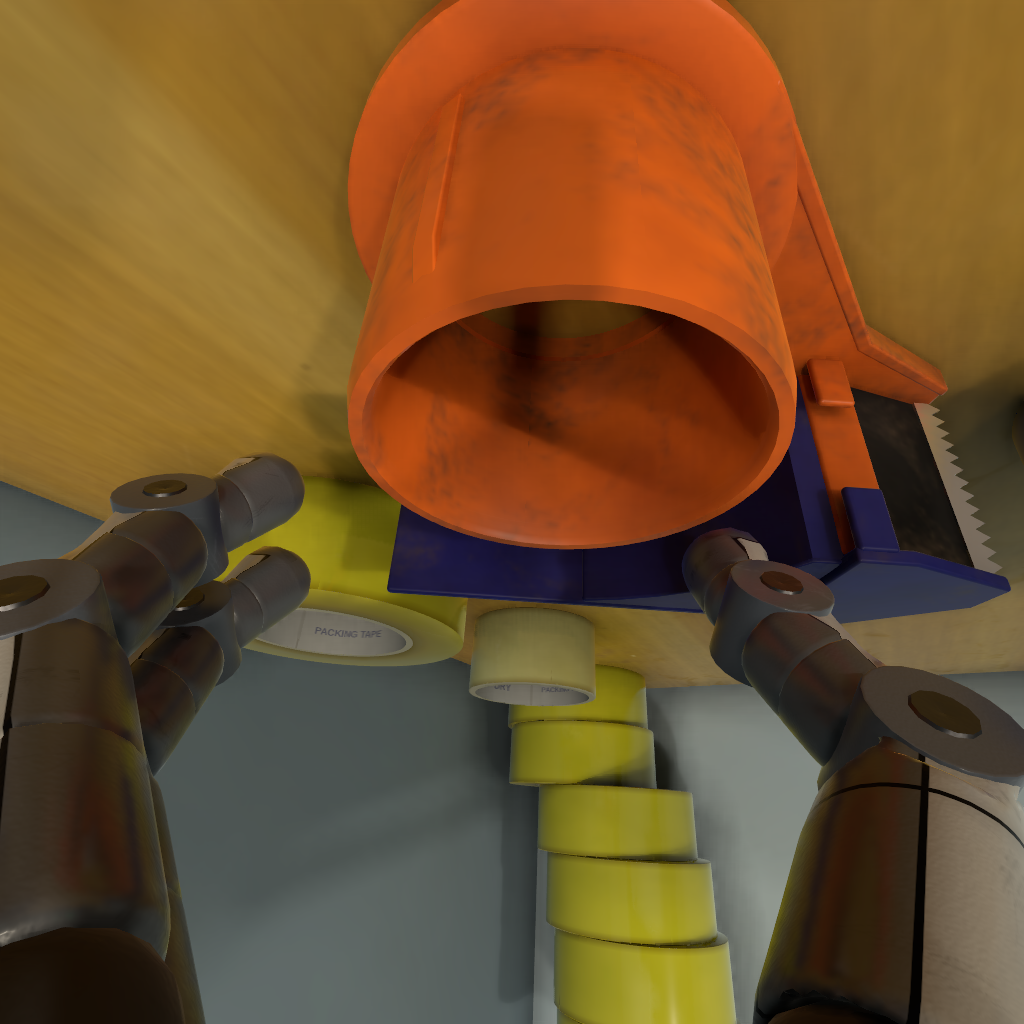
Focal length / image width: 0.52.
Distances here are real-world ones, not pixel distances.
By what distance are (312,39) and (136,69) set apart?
0.034 metres

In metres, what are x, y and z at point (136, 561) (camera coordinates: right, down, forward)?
(-0.054, 0.007, 0.079)

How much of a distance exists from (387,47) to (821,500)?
0.415 ft

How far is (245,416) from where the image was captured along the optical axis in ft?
0.630

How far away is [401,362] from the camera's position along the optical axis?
0.111 metres

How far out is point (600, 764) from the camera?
447 mm

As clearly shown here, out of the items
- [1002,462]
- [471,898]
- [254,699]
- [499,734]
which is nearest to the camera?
[1002,462]

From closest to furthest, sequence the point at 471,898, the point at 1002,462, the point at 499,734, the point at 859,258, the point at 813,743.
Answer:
the point at 813,743
the point at 859,258
the point at 1002,462
the point at 471,898
the point at 499,734

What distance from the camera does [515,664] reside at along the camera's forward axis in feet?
1.125

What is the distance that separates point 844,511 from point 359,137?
128 mm

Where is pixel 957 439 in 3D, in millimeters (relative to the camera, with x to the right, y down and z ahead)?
(146, -24, 182)

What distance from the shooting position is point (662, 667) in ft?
1.596

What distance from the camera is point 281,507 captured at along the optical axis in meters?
0.114

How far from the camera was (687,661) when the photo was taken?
46.3cm

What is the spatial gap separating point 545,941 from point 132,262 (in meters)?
0.616

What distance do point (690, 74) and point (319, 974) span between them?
0.446 meters

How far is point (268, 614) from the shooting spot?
118 mm

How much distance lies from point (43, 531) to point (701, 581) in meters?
0.291

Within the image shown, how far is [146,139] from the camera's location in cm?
11.1

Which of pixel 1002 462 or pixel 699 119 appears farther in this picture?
pixel 1002 462

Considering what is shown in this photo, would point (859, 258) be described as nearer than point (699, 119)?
No

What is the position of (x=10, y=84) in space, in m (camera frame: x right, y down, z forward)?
(-0.093, -0.080, 0.104)

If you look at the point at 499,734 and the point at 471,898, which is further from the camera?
the point at 499,734
